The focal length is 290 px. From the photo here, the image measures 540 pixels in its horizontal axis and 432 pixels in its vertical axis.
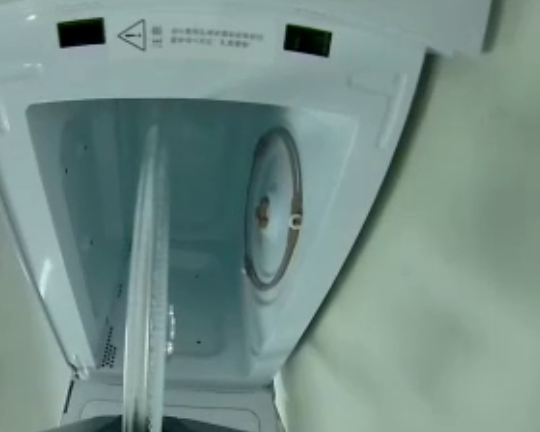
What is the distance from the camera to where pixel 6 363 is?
7.603 ft

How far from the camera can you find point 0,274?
2277 mm

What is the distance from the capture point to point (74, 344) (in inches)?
7.76

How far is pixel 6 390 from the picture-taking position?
2.31 meters
